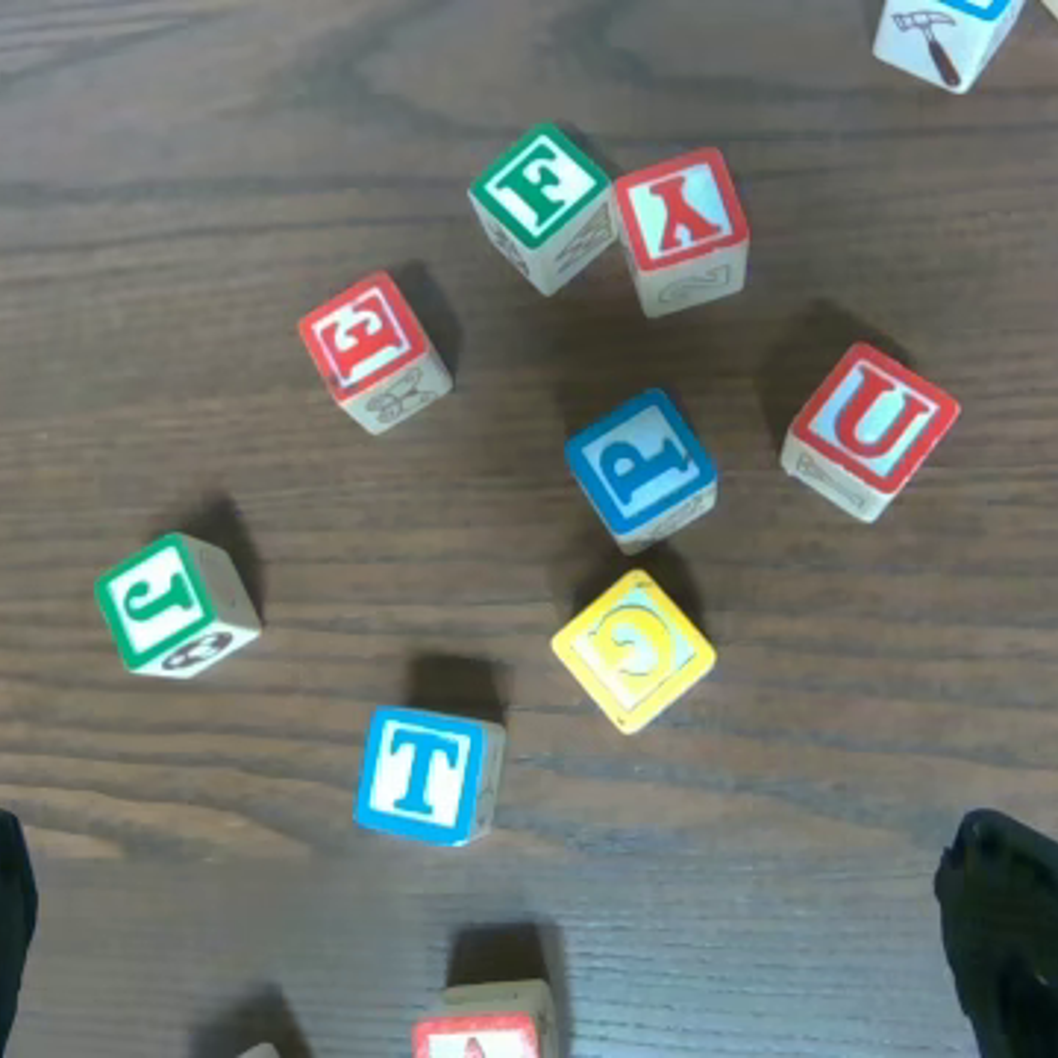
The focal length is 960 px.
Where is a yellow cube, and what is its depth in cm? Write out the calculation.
Location: (636, 650)
Endpoints: (591, 604), (675, 699)
Apparent size = √((675 − 591)² + (699 − 604)²) = 127 px
Actual size ≈ 3.0 cm
Depth = focal length × actual size ÷ apparent size = 960 × 3.0 ÷ 127 = 22.7 cm
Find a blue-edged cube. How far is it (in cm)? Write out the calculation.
Location: (642, 468)
Endpoints: (608, 418), (680, 525)
Apparent size = √((680 − 608)² + (525 − 418)²) = 129 px
Actual size ≈ 3.3 cm
Depth = focal length × actual size ÷ apparent size = 960 × 3.3 ÷ 129 = 24.6 cm
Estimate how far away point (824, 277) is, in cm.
27.3
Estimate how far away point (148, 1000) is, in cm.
27.5
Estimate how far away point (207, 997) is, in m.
0.27
